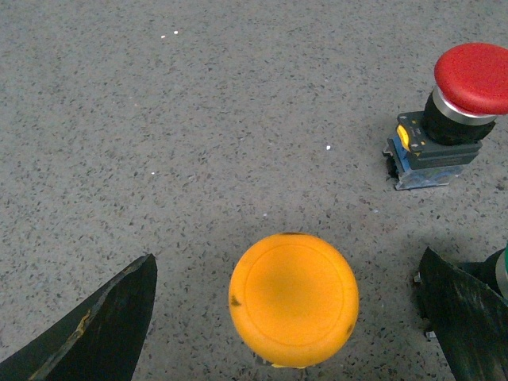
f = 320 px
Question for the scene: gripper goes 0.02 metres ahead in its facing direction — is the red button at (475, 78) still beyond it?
yes
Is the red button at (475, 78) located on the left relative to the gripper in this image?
no
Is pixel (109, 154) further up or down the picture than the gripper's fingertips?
up
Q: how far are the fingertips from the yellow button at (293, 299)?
2 centimetres
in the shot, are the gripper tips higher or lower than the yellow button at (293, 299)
higher
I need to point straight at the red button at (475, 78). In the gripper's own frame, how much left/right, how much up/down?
right by 8 centimetres; up by 4 centimetres
